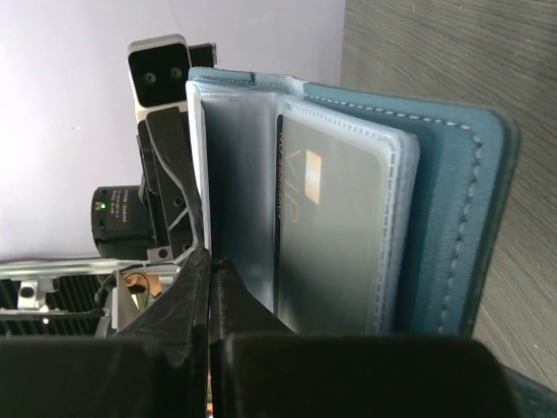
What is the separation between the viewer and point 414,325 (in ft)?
0.326

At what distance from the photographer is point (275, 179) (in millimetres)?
141

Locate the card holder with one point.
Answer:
(455, 206)

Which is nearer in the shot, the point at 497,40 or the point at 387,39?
the point at 497,40

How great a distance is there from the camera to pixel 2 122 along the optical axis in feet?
2.089

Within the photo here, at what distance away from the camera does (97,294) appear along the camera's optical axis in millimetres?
846

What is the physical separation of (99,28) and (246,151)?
0.552 metres

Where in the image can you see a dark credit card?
(328, 236)

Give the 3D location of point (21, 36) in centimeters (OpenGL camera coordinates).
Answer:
(-36.2, 24.5, -57.4)

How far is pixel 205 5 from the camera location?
0.585 metres

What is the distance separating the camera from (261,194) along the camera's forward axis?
5.74 inches

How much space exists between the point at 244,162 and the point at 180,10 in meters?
0.524

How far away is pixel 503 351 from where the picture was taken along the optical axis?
25.7 cm

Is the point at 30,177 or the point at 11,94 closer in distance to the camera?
the point at 11,94

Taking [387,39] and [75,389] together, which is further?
[387,39]

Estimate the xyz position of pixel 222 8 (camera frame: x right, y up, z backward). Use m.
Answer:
(-0.077, 0.272, -0.590)

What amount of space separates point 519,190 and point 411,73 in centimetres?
16.3

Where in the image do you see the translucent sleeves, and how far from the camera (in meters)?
(241, 196), 0.149 meters

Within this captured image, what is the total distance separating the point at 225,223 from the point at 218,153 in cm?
2.6

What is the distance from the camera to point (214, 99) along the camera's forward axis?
137mm
